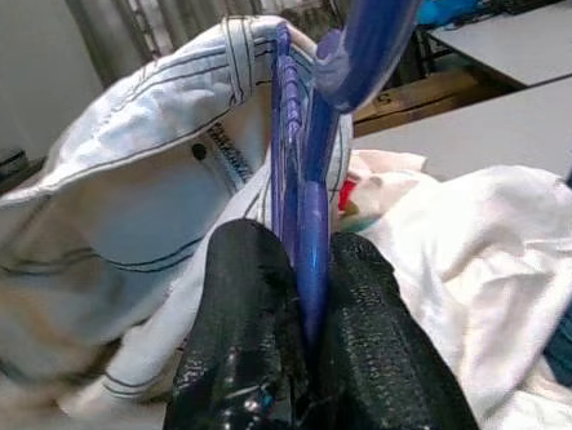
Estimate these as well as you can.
<question>Is the separation between the blue bar @ [302, 184] and the camera under 15 centimeters?</question>
<answer>yes</answer>
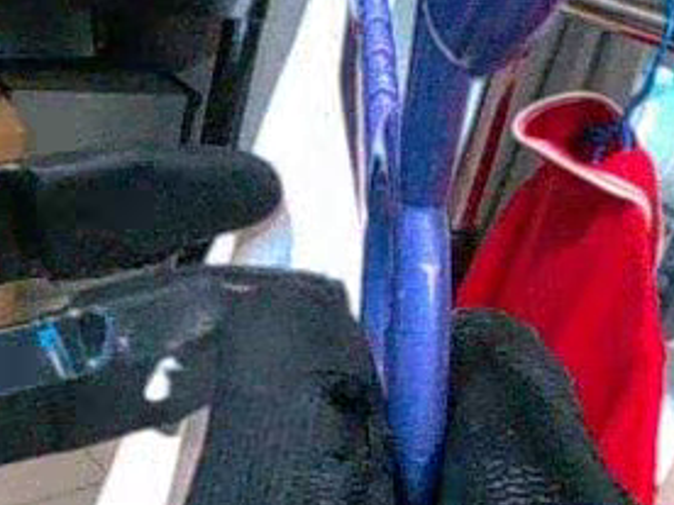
<question>Is the separation between pixel [13, 401] and the camera under 8 centimeters?</question>
<answer>no</answer>
